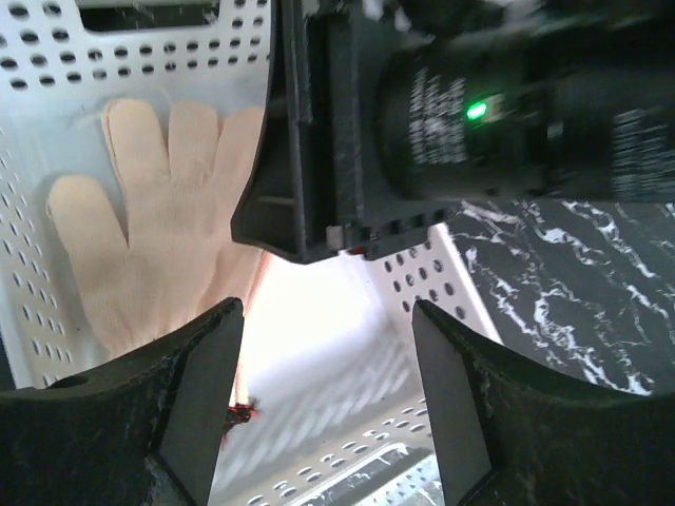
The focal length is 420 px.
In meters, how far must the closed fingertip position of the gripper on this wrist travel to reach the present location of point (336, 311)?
0.136

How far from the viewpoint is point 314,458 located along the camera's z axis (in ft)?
0.788

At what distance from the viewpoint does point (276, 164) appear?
0.173 meters

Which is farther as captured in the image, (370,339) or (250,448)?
(370,339)

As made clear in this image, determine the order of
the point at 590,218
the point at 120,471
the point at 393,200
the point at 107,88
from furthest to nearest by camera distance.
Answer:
the point at 590,218
the point at 107,88
the point at 393,200
the point at 120,471

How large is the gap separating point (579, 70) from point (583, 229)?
13.91 inches

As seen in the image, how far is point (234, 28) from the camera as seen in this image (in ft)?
0.916

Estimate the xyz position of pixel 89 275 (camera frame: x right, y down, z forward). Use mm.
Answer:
(-136, 11, 233)

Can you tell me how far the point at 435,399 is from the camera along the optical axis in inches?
4.71

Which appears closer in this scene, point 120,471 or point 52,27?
point 120,471

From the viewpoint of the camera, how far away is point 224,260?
25.1 centimetres

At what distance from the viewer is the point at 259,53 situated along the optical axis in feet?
1.000

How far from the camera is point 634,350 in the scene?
1.220 ft

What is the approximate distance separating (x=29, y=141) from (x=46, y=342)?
150mm

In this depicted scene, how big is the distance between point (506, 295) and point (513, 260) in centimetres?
3.4

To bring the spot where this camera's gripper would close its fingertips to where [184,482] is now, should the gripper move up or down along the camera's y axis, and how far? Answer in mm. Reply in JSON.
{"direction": "down", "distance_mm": 32}

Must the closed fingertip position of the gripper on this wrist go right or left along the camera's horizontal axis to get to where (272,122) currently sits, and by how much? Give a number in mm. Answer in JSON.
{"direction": "left", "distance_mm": 22}

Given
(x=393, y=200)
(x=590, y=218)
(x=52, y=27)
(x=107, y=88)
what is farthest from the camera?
(x=590, y=218)

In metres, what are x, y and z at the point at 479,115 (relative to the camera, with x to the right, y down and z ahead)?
(0.042, -0.040, 0.116)

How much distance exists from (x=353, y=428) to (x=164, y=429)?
0.665 ft

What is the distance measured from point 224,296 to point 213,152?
99 mm

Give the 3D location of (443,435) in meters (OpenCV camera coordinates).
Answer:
(0.031, 0.048, 0.111)

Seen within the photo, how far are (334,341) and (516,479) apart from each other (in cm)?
21.1

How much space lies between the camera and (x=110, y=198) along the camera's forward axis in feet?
0.831

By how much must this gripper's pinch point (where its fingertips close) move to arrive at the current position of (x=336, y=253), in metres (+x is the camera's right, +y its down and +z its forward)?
(0.004, -0.020, 0.014)

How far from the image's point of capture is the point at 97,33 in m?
0.237

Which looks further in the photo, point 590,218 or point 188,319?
point 590,218
